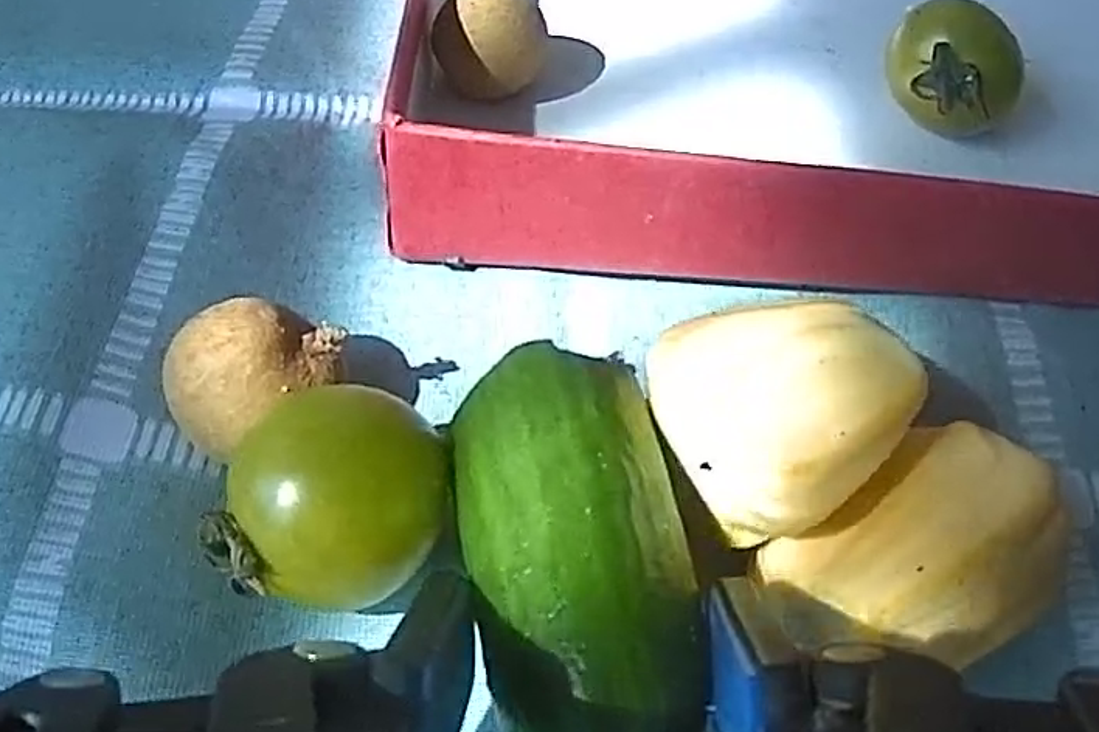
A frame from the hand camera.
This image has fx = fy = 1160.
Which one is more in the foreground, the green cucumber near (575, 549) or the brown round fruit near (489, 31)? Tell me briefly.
The green cucumber, I think.
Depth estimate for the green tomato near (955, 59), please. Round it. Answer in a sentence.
It's roughly 10 inches from the lens.
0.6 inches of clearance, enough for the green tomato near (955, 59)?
No.
